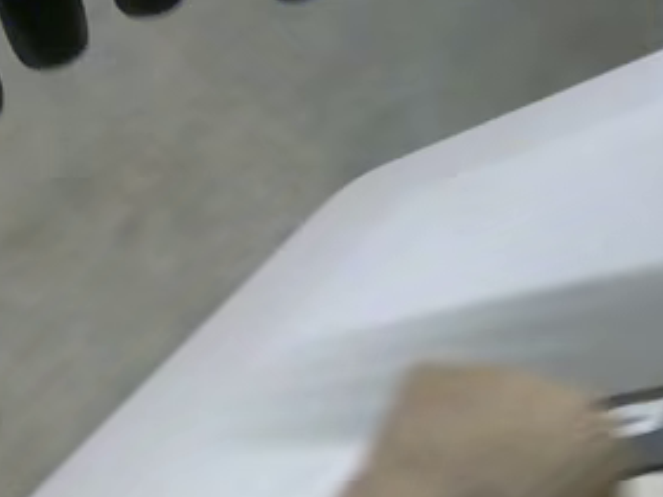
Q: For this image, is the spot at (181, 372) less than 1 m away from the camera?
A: yes
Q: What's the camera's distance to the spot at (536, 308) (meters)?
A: 0.492
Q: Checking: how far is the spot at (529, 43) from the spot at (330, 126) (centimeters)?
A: 38.2
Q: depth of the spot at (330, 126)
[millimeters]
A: 969
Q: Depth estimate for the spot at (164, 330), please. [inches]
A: 31.2
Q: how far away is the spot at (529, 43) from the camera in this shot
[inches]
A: 47.9
